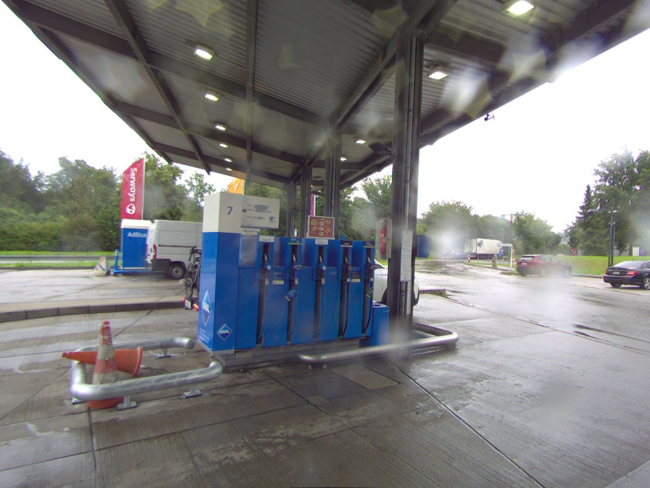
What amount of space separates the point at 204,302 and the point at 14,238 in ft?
137

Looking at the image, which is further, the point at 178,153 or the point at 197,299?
the point at 178,153

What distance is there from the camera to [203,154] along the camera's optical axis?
69.1 ft

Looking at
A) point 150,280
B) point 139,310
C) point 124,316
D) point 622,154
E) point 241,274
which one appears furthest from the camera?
point 622,154

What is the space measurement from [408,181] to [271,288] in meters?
2.91

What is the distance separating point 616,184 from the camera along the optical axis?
46.8 metres

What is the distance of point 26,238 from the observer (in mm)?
37255

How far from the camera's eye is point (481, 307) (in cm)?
988

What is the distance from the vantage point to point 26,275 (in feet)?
52.9

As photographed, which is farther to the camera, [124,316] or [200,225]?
[124,316]

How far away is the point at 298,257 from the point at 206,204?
1418 millimetres

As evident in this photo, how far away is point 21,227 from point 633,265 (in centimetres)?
4718

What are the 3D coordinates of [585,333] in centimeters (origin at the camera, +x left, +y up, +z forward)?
(-462, -153, 699)

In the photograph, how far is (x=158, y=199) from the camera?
41504 mm

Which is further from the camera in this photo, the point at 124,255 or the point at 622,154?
the point at 622,154

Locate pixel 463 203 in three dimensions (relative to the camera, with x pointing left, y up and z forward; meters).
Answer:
(-27.21, 7.53, 77.86)

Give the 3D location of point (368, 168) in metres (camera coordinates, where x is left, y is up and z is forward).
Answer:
(-2.15, 3.60, 19.75)

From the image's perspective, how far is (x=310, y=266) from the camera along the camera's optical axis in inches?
208

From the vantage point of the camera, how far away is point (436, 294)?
12.1m

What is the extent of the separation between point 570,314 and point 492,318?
2.41 meters

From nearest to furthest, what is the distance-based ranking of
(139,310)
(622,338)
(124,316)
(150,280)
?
1. (622,338)
2. (124,316)
3. (139,310)
4. (150,280)

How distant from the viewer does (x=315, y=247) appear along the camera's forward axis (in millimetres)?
5300

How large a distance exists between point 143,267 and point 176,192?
81.4ft
